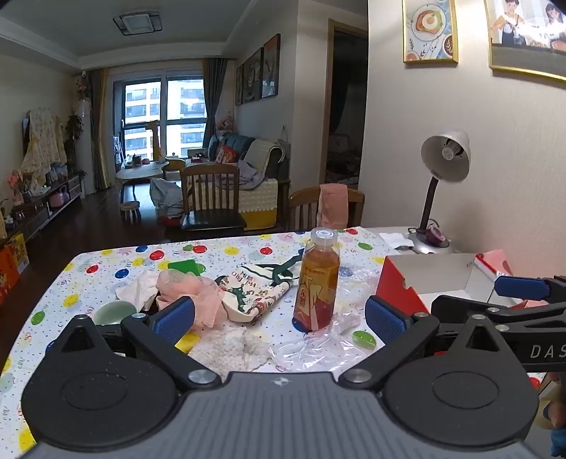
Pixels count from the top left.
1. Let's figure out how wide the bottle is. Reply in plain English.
To grasp the bottle, the gripper must open about 62 millimeters.
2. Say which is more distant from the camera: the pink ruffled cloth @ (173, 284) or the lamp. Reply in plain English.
Between the pink ruffled cloth @ (173, 284) and the lamp, the one lying at greater depth is the lamp.
